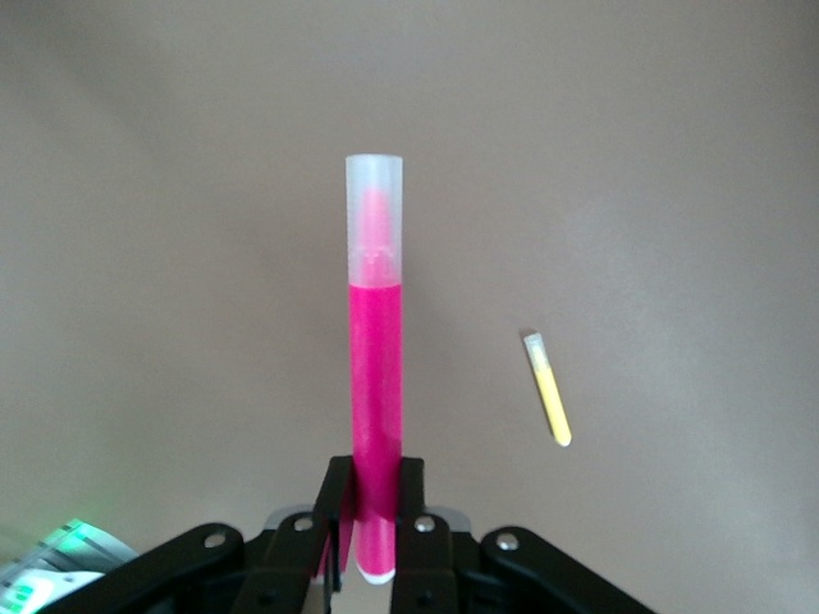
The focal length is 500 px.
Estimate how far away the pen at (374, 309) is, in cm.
14.6
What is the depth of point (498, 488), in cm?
53.4
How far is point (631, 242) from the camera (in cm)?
42.4
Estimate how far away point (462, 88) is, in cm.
36.5
